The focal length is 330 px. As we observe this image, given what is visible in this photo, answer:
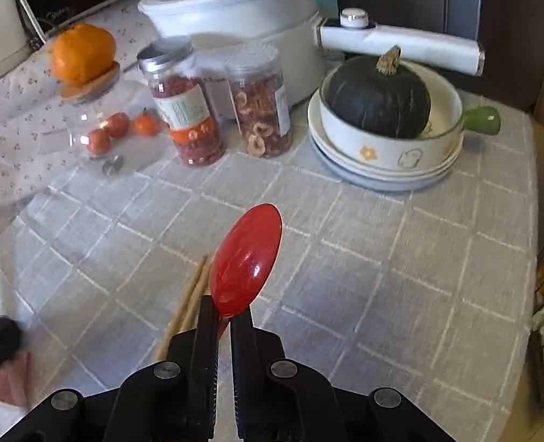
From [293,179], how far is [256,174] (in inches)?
1.70

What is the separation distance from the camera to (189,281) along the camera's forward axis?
29.5 centimetres

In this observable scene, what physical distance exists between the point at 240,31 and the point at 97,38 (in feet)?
0.534

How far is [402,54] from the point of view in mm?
332

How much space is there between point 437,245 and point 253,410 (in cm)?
26.7

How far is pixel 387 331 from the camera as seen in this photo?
0.245m

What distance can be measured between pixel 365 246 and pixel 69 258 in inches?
12.51

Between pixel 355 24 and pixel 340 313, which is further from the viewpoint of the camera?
pixel 355 24

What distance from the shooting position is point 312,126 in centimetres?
33.8

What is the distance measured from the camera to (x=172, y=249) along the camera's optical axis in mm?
320

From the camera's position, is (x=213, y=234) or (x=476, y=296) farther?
(x=213, y=234)

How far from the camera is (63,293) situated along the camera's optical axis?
0.302 metres

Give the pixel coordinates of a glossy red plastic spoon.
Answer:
[245,259]

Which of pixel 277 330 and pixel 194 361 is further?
pixel 277 330

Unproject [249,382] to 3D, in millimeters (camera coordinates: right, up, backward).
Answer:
(-5, -40, -75)

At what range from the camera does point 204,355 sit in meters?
0.085

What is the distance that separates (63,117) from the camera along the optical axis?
54.1cm

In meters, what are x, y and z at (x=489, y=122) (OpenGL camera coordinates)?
(0.231, 0.100, -0.283)
